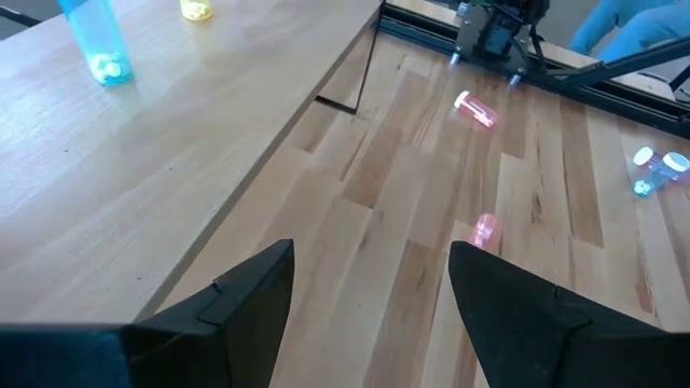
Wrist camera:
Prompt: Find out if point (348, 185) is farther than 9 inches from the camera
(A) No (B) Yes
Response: (B)

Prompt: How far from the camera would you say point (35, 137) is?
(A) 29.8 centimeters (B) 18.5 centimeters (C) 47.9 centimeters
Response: (B)

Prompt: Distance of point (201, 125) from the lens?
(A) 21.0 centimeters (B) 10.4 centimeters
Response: (A)

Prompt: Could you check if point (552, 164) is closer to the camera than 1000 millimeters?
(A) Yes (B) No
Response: (A)

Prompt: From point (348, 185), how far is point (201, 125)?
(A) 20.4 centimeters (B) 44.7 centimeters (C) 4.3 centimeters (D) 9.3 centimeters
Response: (A)

